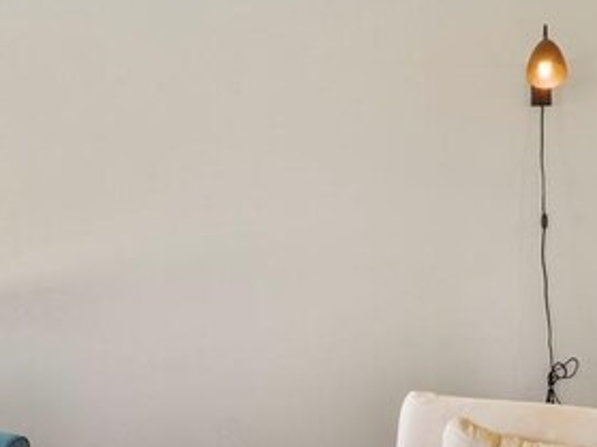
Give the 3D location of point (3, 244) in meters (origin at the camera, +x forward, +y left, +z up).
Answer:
(3.37, 1.23, -0.09)

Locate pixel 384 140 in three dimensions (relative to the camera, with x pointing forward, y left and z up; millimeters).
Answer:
(3476, -345, 338)

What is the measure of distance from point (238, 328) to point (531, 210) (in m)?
1.29

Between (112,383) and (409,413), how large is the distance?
141 centimetres

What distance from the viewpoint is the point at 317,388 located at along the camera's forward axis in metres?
3.42

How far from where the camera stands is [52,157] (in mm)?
3398

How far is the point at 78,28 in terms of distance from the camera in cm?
344

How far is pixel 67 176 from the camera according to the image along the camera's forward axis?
3399 millimetres

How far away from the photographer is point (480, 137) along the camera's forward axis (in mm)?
3486

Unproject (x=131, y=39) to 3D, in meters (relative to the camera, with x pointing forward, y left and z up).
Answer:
(3.45, 0.69, 0.76)

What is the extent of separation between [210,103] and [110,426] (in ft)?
4.61

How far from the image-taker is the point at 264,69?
11.4ft

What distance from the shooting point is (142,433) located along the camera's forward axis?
3.38 m

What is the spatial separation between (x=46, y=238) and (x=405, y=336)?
1542 mm

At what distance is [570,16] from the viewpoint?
3539 millimetres

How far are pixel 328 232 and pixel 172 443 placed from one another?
1.09 m

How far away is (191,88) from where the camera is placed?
3.45 meters

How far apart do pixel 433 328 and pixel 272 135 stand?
40.6 inches
